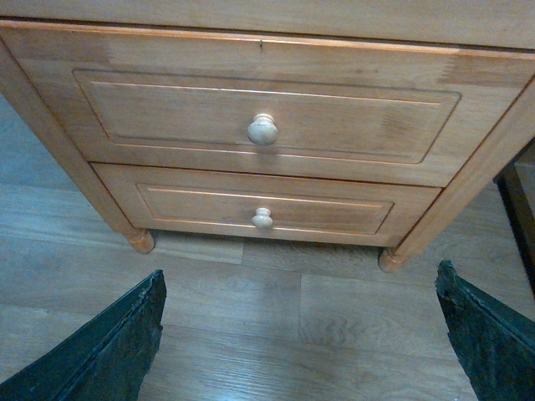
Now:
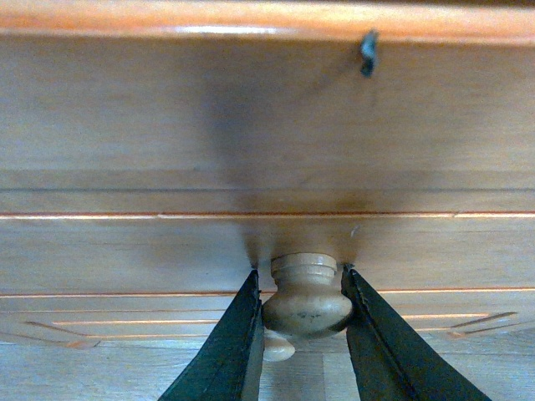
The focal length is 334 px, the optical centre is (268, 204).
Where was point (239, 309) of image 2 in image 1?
on the gripper
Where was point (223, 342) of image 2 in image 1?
on the gripper
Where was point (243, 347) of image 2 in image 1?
on the gripper
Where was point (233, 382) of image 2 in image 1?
on the gripper
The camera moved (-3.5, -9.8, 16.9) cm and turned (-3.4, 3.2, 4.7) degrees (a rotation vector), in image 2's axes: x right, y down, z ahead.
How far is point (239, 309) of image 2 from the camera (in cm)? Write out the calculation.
Same point in image 1: it moves with the camera, so can't triangulate
Depth ≈ 7.8 cm
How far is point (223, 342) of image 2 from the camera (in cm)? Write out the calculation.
Same point in image 1: it moves with the camera, so can't triangulate
Depth ≈ 6.9 cm
